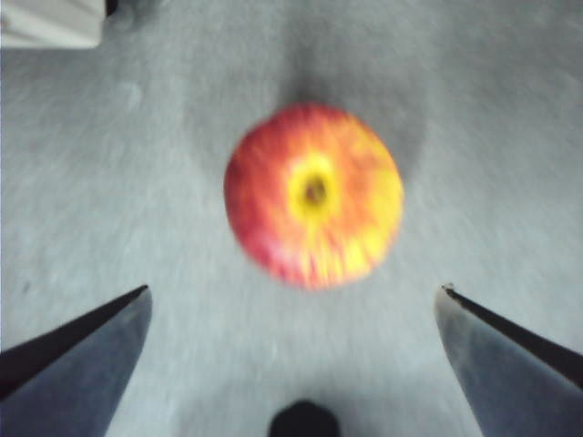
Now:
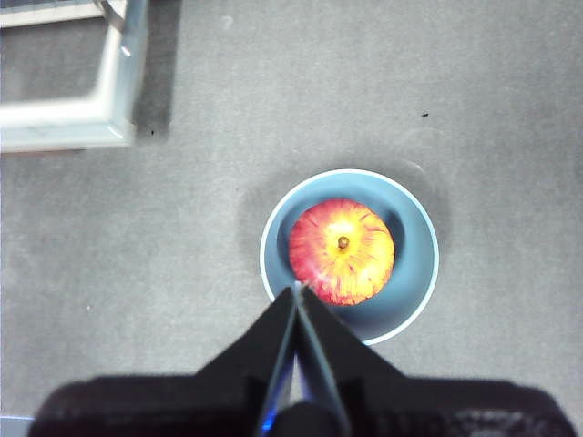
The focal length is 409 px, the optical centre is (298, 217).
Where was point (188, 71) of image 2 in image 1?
[70, 187]
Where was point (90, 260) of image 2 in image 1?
out of view
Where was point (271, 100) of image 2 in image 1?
[216, 260]
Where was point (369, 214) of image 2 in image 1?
moved
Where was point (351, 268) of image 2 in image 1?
moved
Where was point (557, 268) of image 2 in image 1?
out of view
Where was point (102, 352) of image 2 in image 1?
out of view
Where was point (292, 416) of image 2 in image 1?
on the gripper
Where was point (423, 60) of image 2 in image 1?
[474, 225]
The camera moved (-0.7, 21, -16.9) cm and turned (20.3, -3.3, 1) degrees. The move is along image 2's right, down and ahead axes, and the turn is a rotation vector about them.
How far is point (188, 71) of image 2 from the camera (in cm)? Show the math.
Same point in image 1: (70, 187)
Lens distortion: small
Without the rotation = (70, 187) rotated by (-20.3, 3.3, -1) degrees = (93, 338)
Shift in y = 338 - 71 = 267 px
Pixels from centre = 338 - 217 = 121 px
Depth = (focal length * move down - pixels from centre * move ahead) / shift = (409 * 21 - 121 * (-16.9)) / 267 = (8589 - (-2044.9)) / 267 = 10633.9 / 267 = 39.8 cm
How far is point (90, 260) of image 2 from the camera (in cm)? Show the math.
Same point in image 1: out of view, so can't triangulate
Depth ~ 37.6 cm
